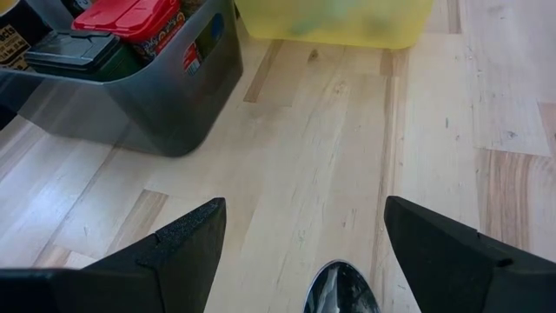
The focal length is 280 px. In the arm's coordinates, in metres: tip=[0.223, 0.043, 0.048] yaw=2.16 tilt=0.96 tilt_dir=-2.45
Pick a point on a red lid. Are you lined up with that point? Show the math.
Red lid: at (134, 18)
Going straight down, the gripper lands at: (314, 255)
Offset right in the picture ≈ -0.099 m
Offset up in the picture ≈ 0.125 m
Picture right, in the arm's axes = (cos(yaw), sin(yaw)) = (cos(2.16), sin(2.16)) = (-0.556, 0.831)
Picture up, in the arm's axes = (-sin(yaw), cos(yaw)) = (-0.831, -0.556)
Move = offset right × picture right + offset up × picture up = -0.099 × (-0.556, 0.831) + 0.125 × (-0.831, -0.556) = (-0.049, -0.152) m
Target = tip + move = (0.223, 0.043) + (-0.049, -0.152) = (0.174, -0.109) m
Length of the move = √((-0.049)² + (-0.152)²) = 0.160 m
Lined up (within 0.02 m)? 0.160 ≥ 0.02, so no
